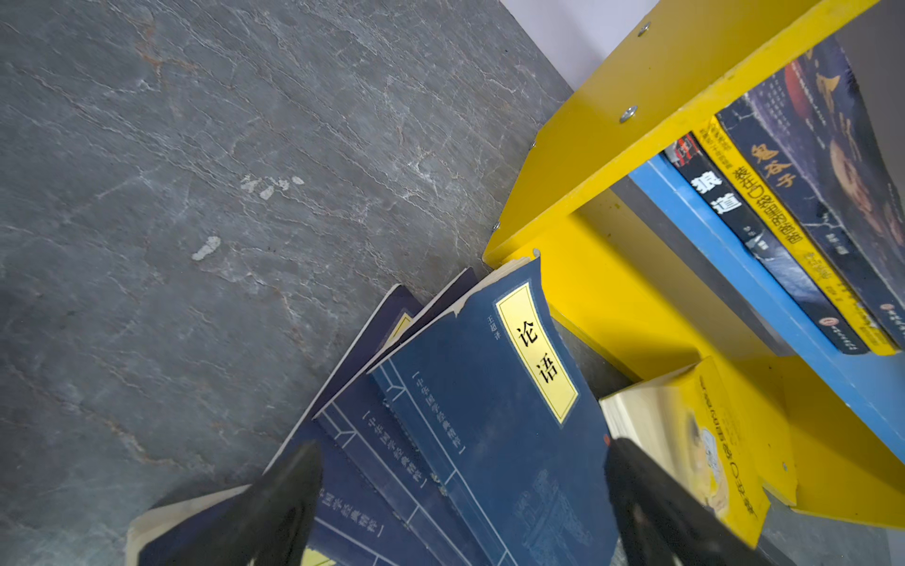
In this wrist camera shot, should the thin yellow book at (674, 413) be moved to the right or to the left to line up with the gripper?
left
Does the thin yellow book appear to the left or to the right of the yellow title label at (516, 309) in the frame?
right
Judging by the image, which way, down or up, should the thin yellow book go to reach the yellow title label?
up
